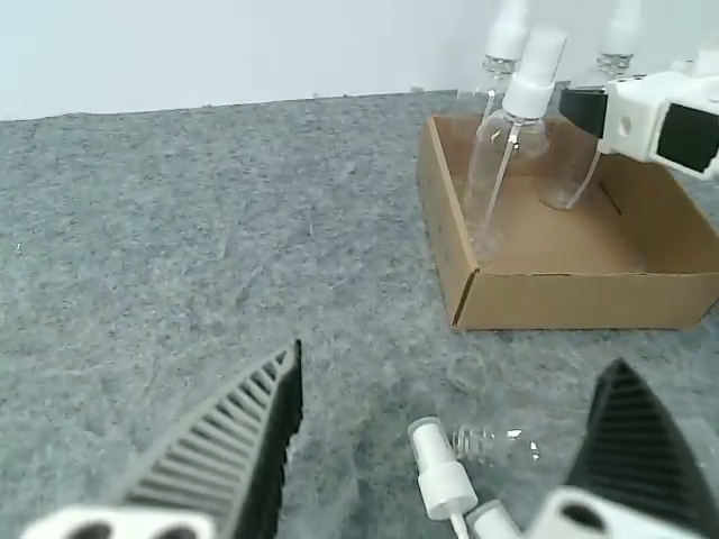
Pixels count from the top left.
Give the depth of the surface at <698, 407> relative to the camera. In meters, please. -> It's about 0.298 m away.
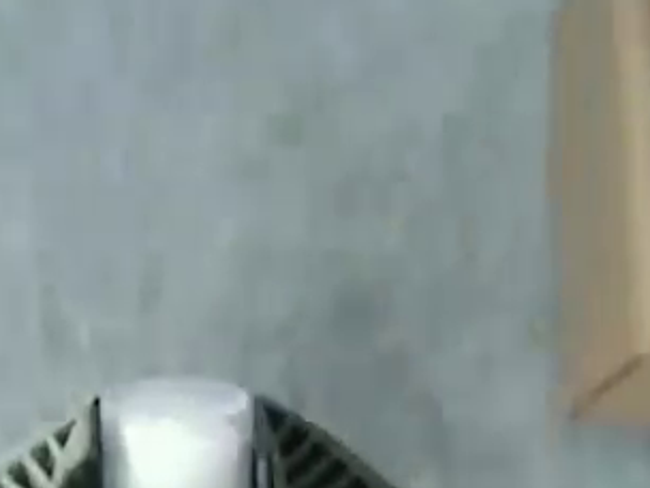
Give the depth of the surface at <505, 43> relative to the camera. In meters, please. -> It's about 0.355 m away.
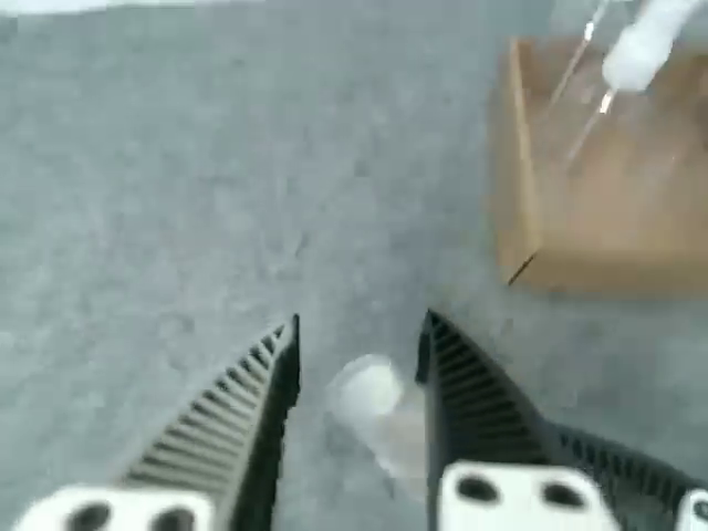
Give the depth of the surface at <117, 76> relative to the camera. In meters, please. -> It's about 0.378 m away.
